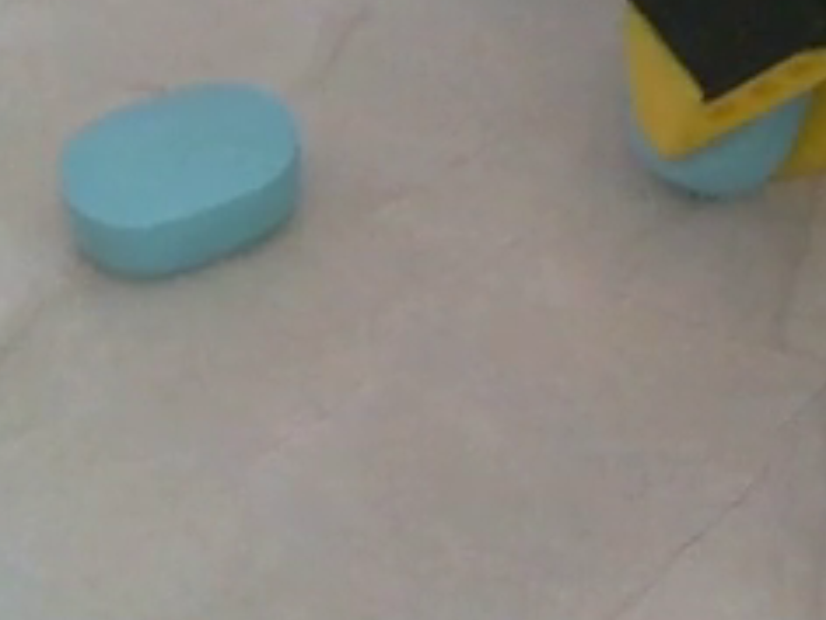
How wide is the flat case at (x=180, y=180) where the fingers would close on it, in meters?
0.056 meters
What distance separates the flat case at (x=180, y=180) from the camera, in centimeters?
33.1 centimeters
